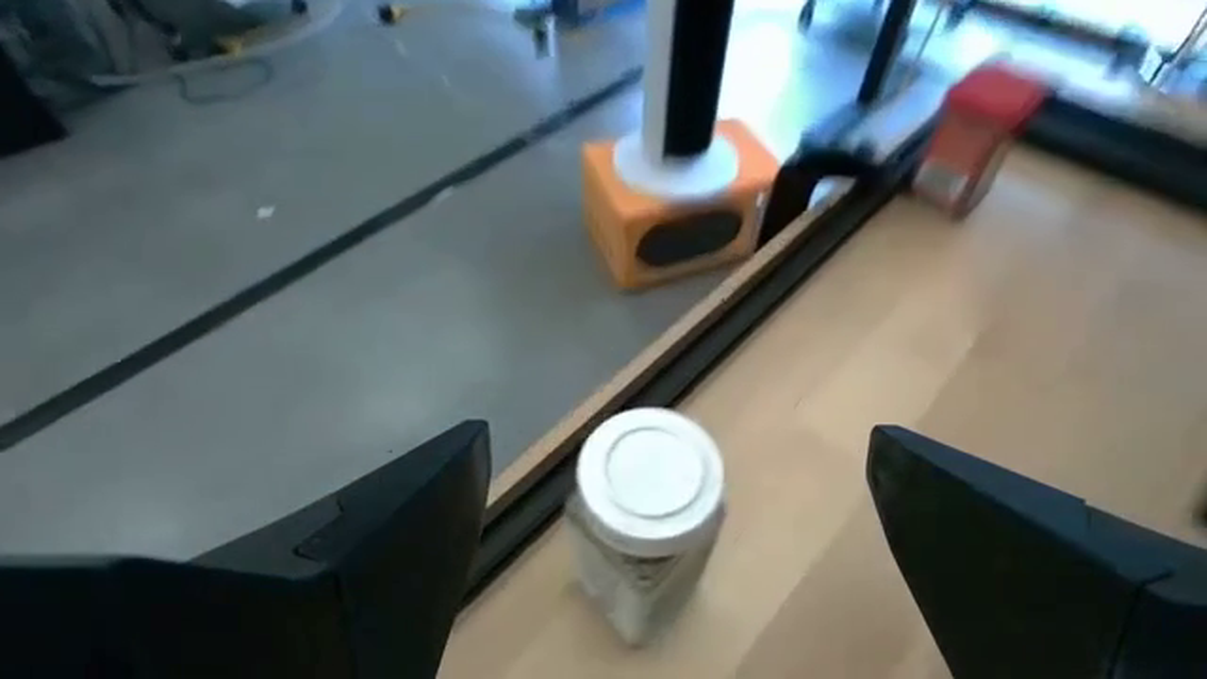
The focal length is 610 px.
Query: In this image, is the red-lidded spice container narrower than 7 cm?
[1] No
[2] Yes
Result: 2
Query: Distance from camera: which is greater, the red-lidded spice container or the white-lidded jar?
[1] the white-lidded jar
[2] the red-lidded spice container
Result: 2
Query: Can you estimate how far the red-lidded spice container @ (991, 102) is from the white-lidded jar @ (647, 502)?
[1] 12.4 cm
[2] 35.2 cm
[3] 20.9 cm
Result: 2
